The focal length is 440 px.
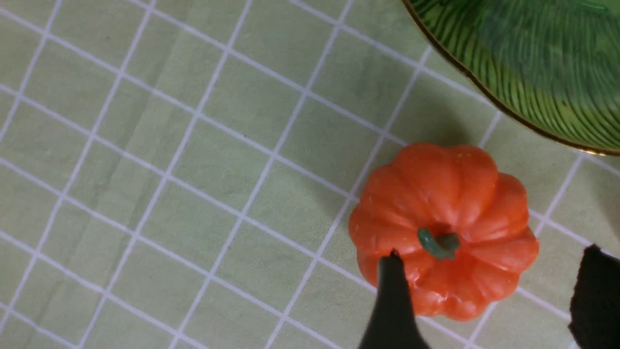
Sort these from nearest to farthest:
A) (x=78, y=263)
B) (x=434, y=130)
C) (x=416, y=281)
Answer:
(x=416, y=281) < (x=434, y=130) < (x=78, y=263)

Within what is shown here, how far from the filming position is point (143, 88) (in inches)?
9.97

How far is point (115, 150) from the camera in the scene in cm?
25.7

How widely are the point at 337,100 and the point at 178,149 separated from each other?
96mm

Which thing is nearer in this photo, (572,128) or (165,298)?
(572,128)

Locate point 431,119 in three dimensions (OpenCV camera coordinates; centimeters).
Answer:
(6.2, -3.4, 24.2)

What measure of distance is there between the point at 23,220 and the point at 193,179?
109mm

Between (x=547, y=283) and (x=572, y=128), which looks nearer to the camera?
(x=572, y=128)

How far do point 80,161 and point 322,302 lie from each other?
164 millimetres

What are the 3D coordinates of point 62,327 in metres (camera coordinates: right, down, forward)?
(-0.157, 0.089, 0.270)

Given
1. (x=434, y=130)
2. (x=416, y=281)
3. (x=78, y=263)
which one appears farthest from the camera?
(x=78, y=263)

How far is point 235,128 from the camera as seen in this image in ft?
0.822

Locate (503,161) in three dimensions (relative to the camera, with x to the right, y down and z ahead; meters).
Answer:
(0.102, -0.011, 0.243)

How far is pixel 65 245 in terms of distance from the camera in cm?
26.5

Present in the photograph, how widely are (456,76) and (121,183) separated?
7.91 inches

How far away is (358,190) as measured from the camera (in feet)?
0.809

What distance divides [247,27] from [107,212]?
5.34 inches

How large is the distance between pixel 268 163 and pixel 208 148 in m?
0.036

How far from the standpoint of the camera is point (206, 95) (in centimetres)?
25.0

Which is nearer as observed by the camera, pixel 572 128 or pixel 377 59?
pixel 572 128

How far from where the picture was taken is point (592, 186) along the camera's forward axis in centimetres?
24.0

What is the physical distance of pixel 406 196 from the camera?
19.2 centimetres

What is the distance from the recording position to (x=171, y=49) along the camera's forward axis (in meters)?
0.250
